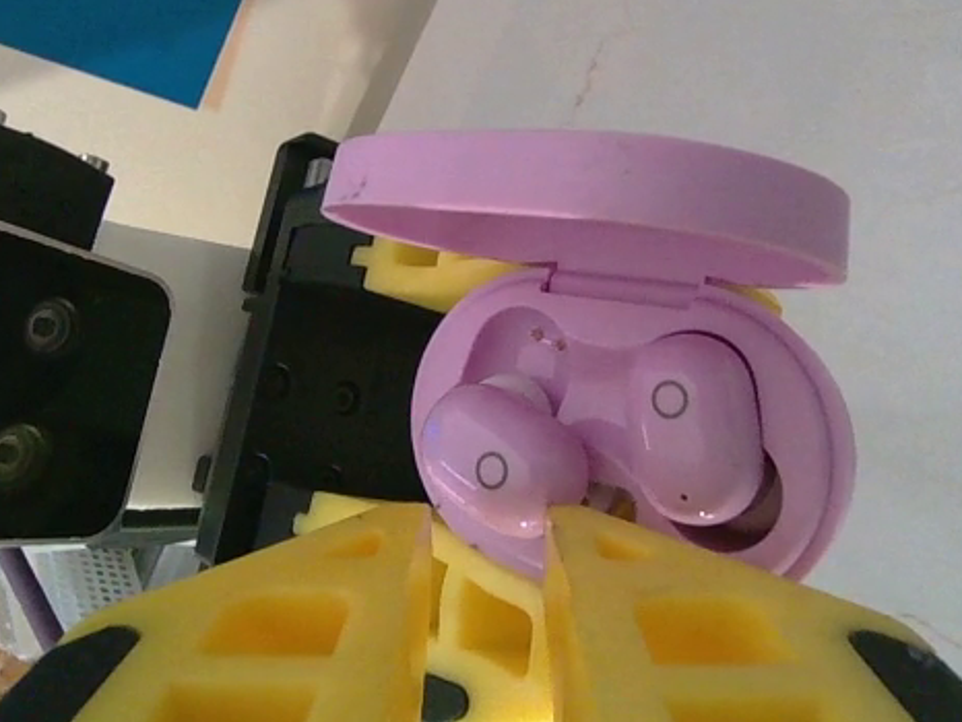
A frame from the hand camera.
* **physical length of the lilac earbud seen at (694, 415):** 2.1 centimetres
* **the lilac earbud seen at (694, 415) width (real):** 1.5 centimetres
